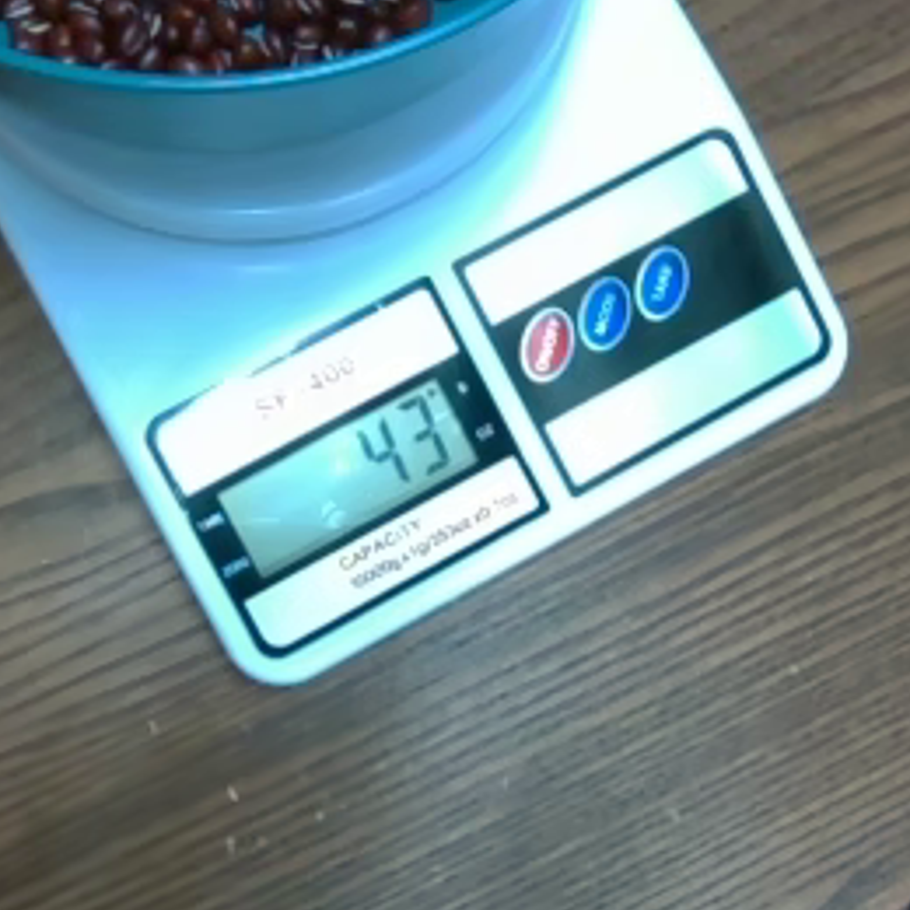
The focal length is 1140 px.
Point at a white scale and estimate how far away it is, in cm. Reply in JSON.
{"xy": [421, 330], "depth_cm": 23.7}
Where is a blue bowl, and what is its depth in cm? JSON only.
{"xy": [57, 85], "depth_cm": 15.8}
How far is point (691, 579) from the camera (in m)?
0.26
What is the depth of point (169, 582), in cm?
25.1
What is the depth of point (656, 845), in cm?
25.2
